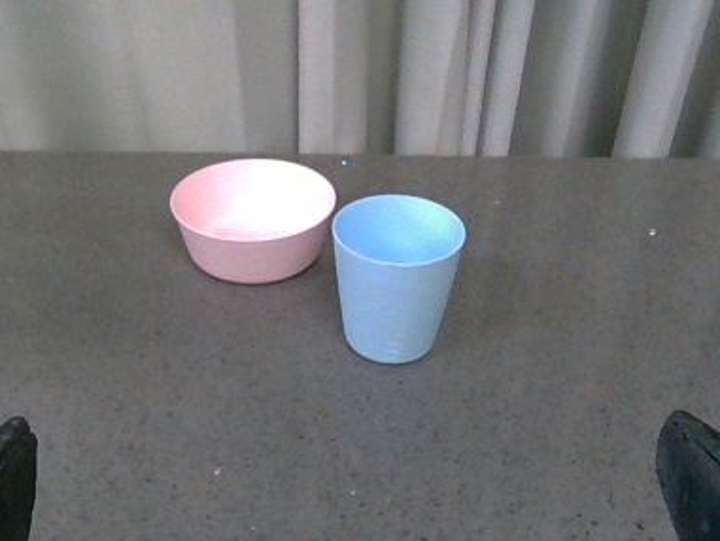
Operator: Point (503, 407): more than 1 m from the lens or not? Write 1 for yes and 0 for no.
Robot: 0
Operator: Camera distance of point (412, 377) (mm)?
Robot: approx. 463 mm
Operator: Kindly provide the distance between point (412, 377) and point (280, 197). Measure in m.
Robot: approx. 0.204 m
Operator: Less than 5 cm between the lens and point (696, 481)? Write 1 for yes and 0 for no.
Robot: 0
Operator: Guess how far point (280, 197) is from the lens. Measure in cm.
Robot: approx. 59.6 cm
